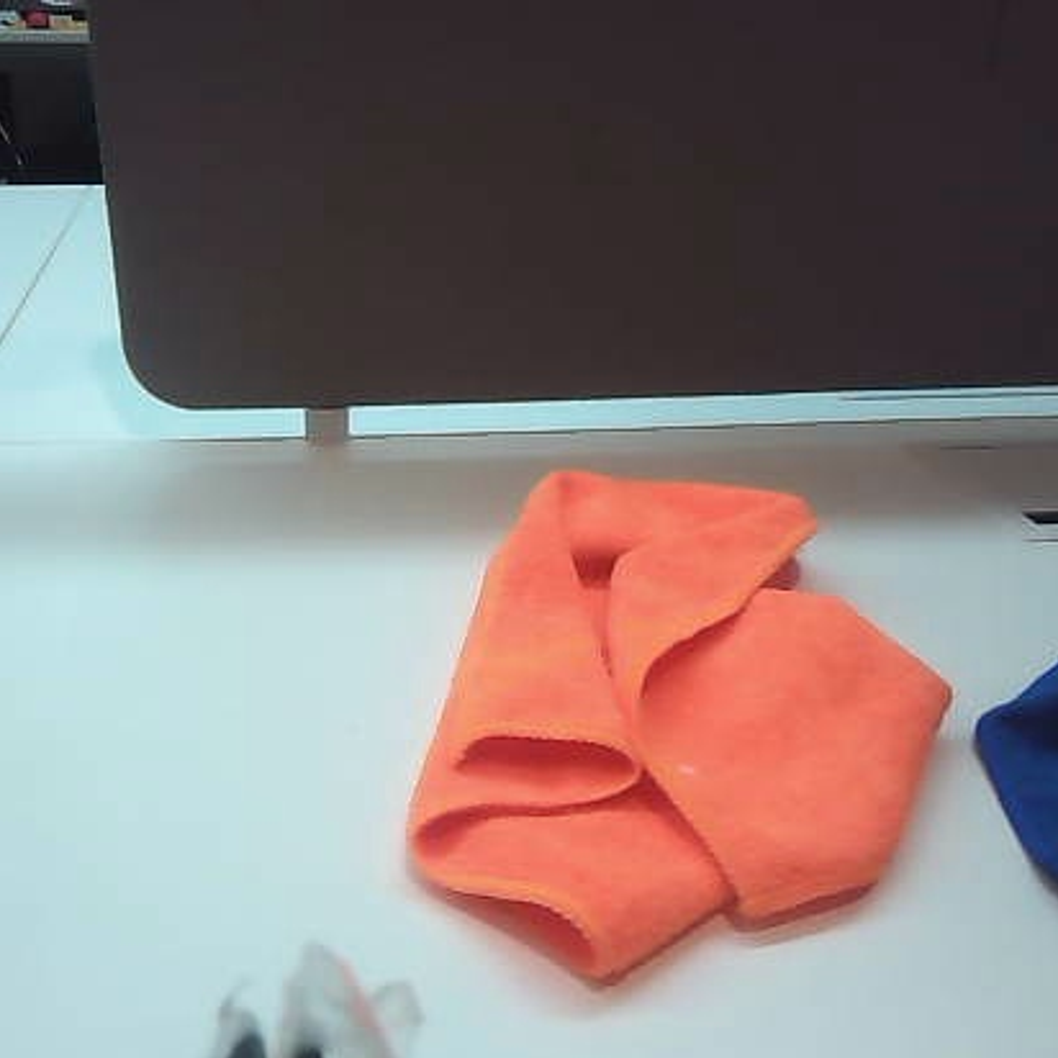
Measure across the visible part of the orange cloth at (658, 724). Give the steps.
Actual size: about 14.5 cm
Edge pixels: (461, 659), (907, 807)
Apparent size = sqrt((907 - 461)^2 + (807 - 659)^2) = 470 px
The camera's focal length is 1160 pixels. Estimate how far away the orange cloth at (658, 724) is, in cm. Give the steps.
Depth = focal length * actual size / apparent size = 1160 * 14.5 / 470 = 35.8 cm
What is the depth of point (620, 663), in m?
0.387
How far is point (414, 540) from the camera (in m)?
0.520
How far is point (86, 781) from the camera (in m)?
0.368
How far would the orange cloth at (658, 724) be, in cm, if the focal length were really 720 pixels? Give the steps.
Depth = focal length * actual size / apparent size = 720 * 14.5 / 470 = 22.2 cm
